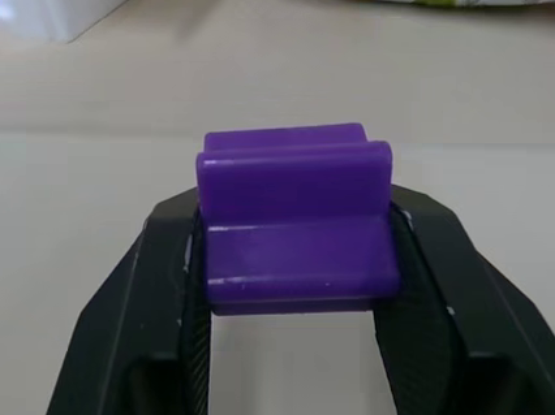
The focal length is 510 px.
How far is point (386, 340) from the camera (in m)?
0.079
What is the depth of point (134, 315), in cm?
6.2
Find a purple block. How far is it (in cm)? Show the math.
Pixel: (293, 199)
Endpoints: (292, 129), (303, 312)
Size in the image = √((303 − 292)² + (312 − 129)²) = 183 px
Actual size ≈ 2.9 cm
Depth = focal length × actual size / size in the image = 510 × 2.9 / 183 = 8.1 cm
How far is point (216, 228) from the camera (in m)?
0.081
